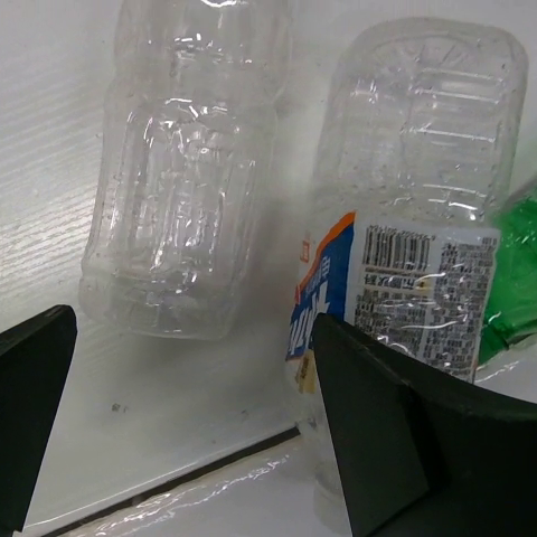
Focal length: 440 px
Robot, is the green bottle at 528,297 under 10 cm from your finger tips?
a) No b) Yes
a
